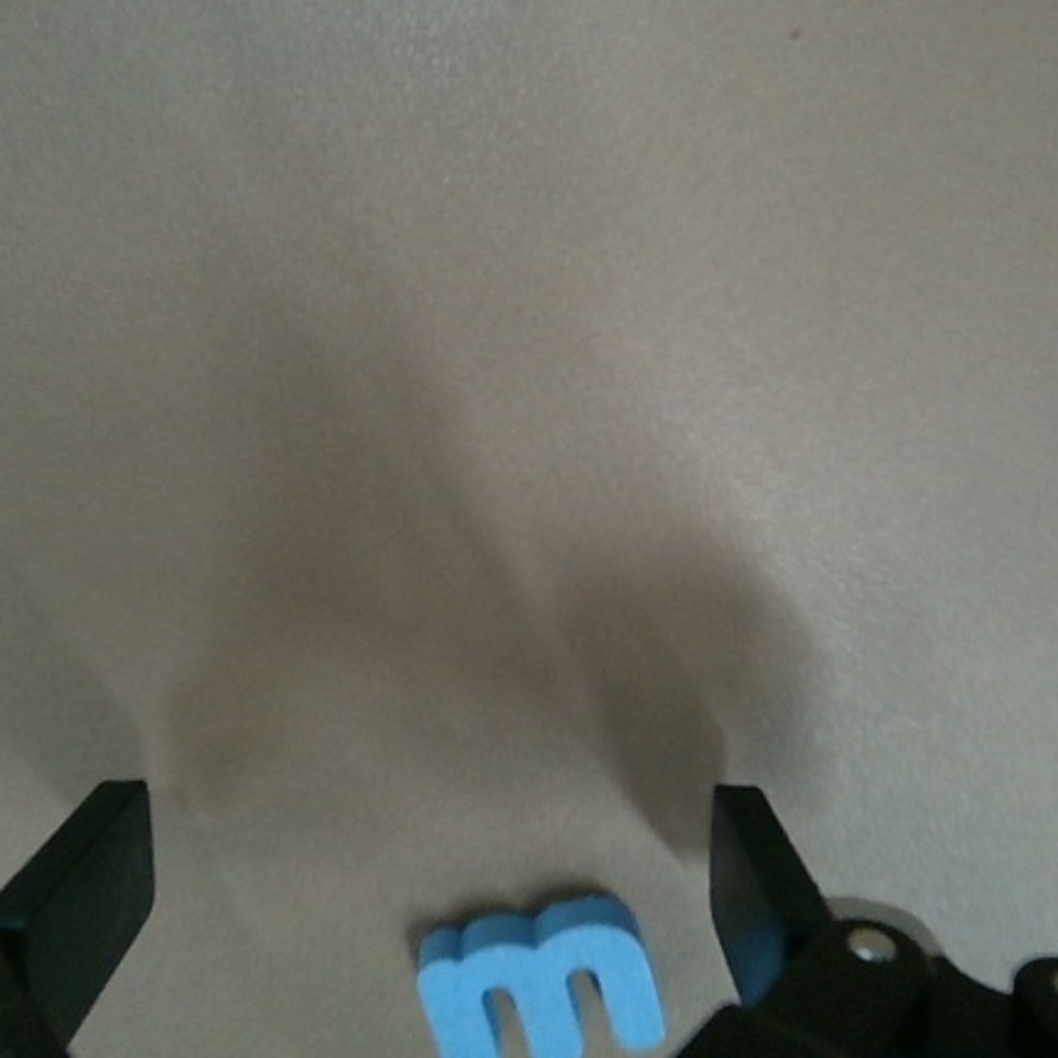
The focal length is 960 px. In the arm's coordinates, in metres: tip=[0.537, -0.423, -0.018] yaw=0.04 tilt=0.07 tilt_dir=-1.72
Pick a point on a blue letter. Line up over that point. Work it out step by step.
Blue letter: pixel (524, 958)
Where the gripper would land: (431, 839)
Gap right in the picture ≈ 0.016 m
Gap up in the picture ≈ -0.010 m
Picture right, in the arm's axes = (cos(yaw), sin(yaw)) = (cos(0.04), sin(0.04)) = (0.999, 0.040)
Picture up, in the arm's axes = (-sin(yaw), cos(yaw)) = (-0.040, 0.999)
Move = gap right * picture right + gap up * picture up = 0.016 * (0.999, 0.040) + (-0.010) * (-0.040, 0.999) = (0.016, -0.009) m
New position = tip + move = (0.537, -0.423) + (0.016, -0.009) = (0.553, -0.432) m
Distance to move = sqrt(0.016^2 + (-0.009)^2) = 0.018 m
Already lined up (within 0.02 m)? 0.018 < 0.02, so yes
